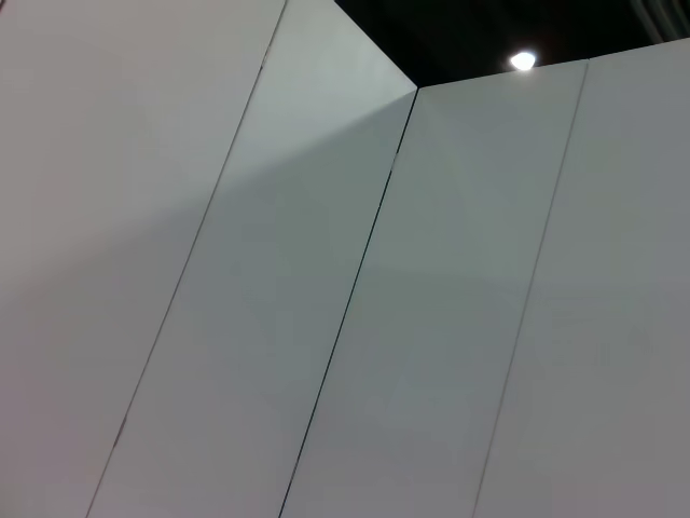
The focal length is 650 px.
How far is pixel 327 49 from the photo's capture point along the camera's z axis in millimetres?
1301

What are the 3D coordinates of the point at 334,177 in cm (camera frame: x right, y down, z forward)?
(-0.6, -17.4, 132.8)

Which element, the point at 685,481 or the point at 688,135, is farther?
the point at 688,135

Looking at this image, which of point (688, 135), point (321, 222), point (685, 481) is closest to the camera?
point (685, 481)

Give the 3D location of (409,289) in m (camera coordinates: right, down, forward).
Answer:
(0.140, 0.052, 1.290)

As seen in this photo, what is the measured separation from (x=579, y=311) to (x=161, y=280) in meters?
0.67

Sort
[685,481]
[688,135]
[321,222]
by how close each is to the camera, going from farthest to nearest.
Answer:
[321,222]
[688,135]
[685,481]

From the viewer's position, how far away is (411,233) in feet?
4.41

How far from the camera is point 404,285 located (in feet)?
4.27

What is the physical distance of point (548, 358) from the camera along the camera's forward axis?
3.471 ft

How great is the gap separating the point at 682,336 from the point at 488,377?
303 millimetres

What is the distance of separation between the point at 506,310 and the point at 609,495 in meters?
0.34

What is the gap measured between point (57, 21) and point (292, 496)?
2.977 feet

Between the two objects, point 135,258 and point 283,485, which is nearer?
point 135,258

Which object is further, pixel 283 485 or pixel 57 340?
pixel 283 485

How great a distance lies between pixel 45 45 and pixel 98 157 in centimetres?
16.3

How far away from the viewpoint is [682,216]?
39.92 inches

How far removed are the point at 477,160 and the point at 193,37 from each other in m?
0.59

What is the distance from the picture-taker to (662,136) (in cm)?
109.3

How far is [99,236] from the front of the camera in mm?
978

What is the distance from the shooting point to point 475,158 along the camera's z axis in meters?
1.33

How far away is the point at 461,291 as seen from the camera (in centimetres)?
121.5

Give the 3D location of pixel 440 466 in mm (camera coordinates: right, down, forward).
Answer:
(171, 339, 1100)
